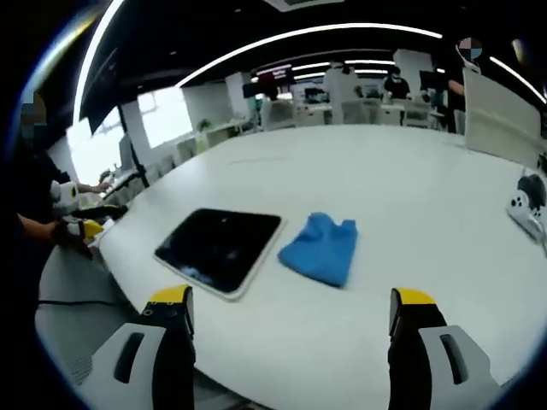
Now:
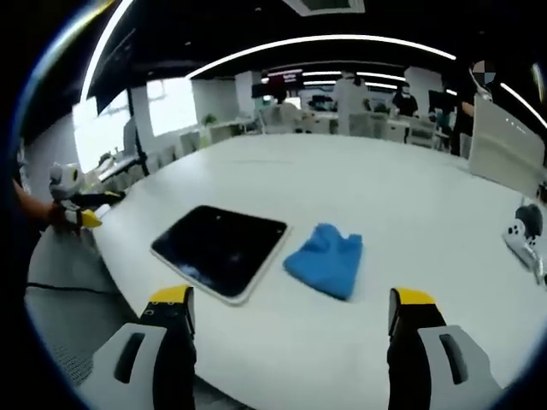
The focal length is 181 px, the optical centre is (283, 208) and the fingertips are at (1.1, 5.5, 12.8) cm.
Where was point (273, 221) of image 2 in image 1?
[268, 216]
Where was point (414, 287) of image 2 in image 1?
[413, 282]
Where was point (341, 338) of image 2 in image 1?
[338, 327]
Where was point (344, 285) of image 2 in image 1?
[338, 273]
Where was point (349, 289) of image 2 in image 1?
[344, 276]
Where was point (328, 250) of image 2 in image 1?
[321, 238]
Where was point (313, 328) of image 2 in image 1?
[309, 318]
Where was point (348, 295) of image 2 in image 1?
[343, 283]
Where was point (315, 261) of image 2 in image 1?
[309, 251]
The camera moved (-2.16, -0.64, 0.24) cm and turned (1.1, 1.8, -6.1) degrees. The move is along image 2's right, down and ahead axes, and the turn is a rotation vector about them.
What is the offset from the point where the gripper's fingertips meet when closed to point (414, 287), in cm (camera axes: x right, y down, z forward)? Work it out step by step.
Same point in image 1: (413, 282)
Lens distortion: too large to triangulate
Depth ≈ 17.1 cm
Right of the camera ≈ 16.8 cm
Down from the camera ≈ 10.1 cm
Offset = (right, down, depth) − fingertips = (16.8, 10.1, 17.1) − (1.1, 5.5, 12.8) = (15.7, 4.6, 4.3) cm
Is that point where the fingertips would close? no
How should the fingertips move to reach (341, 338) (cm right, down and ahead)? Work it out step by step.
Same point in image 1: (338, 327)
Lens distortion: too large to triangulate
Depth ≈ 14.0 cm
Right of the camera ≈ 5.8 cm
Down from the camera ≈ 13.1 cm
Offset = (right, down, depth) − fingertips = (5.8, 13.1, 14.0) − (1.1, 5.5, 12.8) = (4.7, 7.6, 1.2) cm
Is that point where the fingertips would close? no
